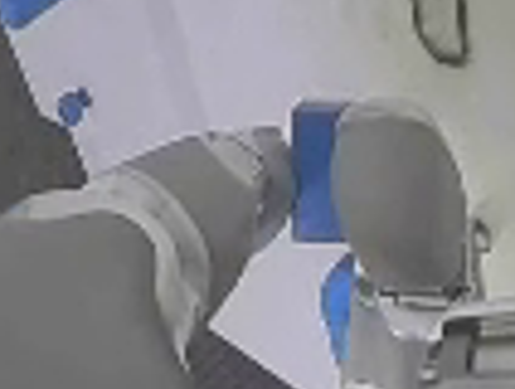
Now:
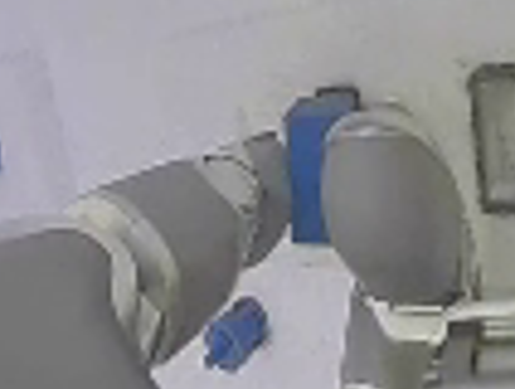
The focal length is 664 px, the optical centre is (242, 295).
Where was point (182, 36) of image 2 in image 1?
out of view
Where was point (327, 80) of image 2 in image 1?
out of view
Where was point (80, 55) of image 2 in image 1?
out of view
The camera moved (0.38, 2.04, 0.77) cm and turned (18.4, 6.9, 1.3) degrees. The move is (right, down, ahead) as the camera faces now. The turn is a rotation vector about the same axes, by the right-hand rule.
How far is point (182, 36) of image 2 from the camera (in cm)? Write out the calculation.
Same point in image 1: out of view, so can't triangulate
Estimated depth ≈ 16.4 cm
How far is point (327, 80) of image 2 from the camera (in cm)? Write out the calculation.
Same point in image 1: out of view, so can't triangulate
Estimated depth ≈ 13.8 cm
